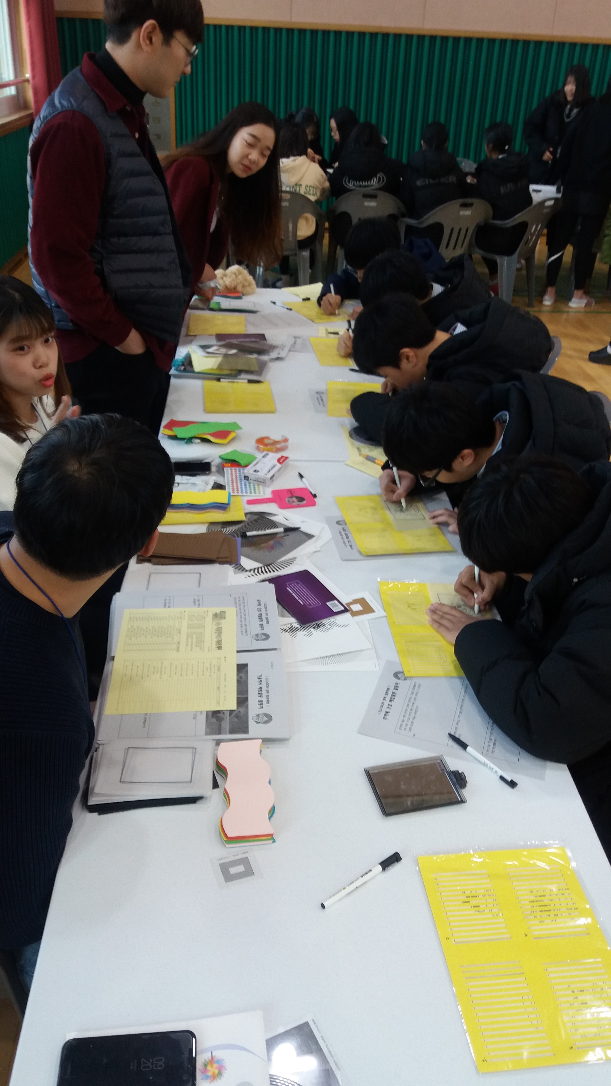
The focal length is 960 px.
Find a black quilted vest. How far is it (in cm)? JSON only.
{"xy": [123, 223], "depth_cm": 217.1}
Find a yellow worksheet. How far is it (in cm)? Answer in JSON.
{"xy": [174, 660], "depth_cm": 164.1}
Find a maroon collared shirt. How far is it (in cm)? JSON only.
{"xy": [78, 221], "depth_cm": 207.5}
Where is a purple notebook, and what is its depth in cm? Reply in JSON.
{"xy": [306, 597], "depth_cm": 184.5}
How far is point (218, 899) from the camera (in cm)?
132.1
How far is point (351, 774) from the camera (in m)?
1.488
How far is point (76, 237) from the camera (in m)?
2.083
